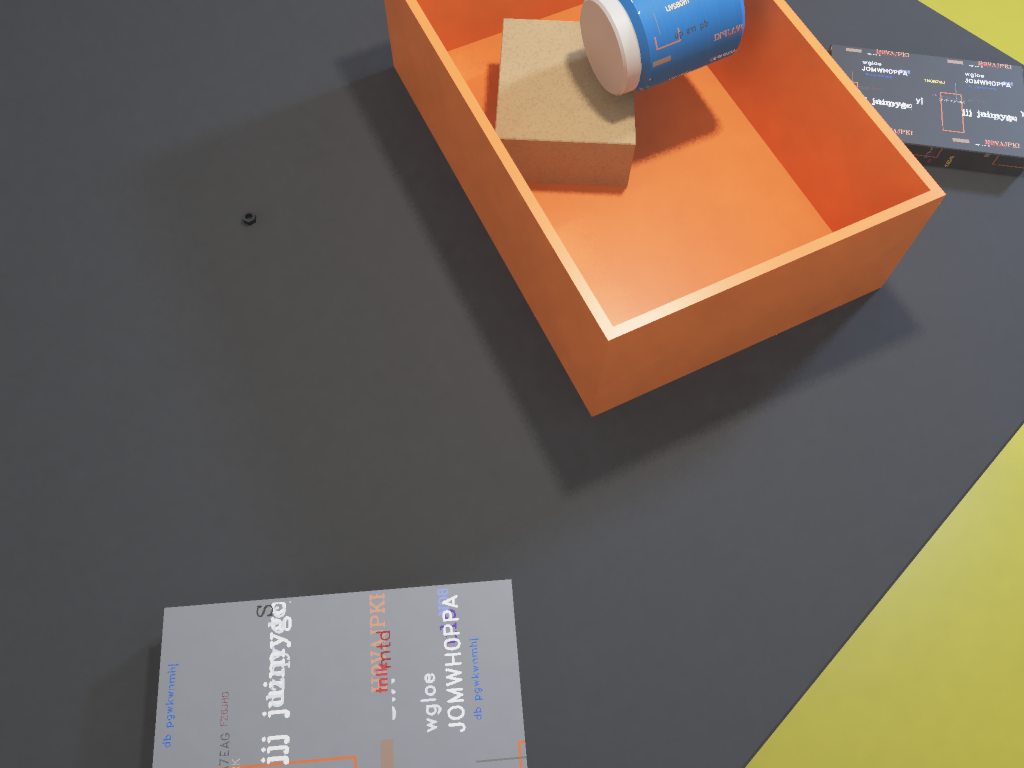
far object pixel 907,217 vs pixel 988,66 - Pixel 988,66.
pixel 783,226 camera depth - 760 mm.
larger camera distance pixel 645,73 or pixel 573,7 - Pixel 573,7.
